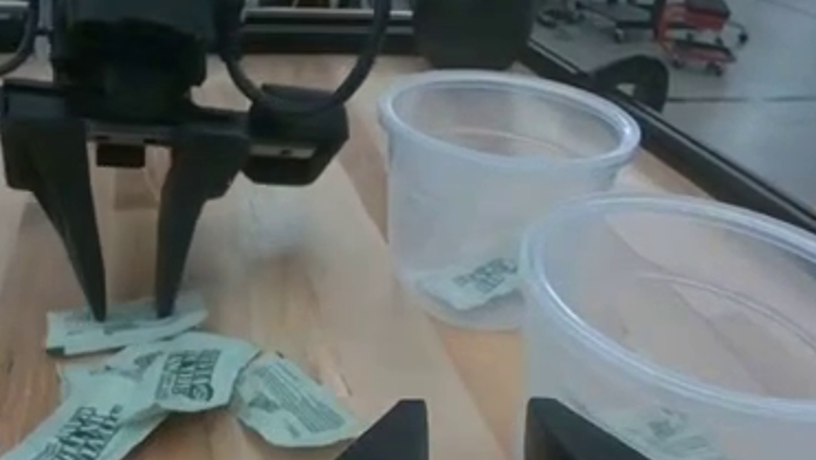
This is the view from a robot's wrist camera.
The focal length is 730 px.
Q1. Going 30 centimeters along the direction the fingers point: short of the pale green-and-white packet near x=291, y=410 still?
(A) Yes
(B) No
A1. (B)

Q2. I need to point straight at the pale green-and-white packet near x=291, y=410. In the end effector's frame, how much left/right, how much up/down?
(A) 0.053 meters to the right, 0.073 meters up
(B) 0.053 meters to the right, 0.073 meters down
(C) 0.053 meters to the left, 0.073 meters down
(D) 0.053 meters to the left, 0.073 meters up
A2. (C)

